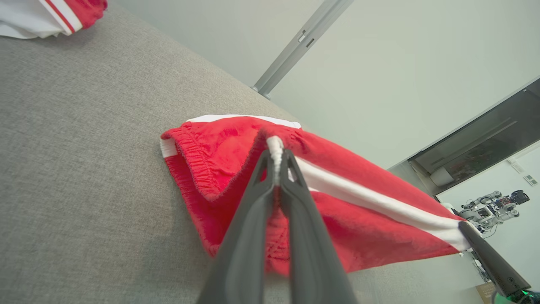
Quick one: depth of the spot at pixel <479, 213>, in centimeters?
Maybe 251.1 centimeters.

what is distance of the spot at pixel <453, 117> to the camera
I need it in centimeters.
Close to 97.9 centimeters.

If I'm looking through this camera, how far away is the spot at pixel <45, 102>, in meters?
It's roughly 0.150 meters from the lens.

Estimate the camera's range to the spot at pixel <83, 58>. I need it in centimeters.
I'd estimate 19.3 centimeters.

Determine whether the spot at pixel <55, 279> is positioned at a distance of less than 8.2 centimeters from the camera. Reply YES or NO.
NO

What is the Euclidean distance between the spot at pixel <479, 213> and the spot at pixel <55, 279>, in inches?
The distance is about 149.2 inches.

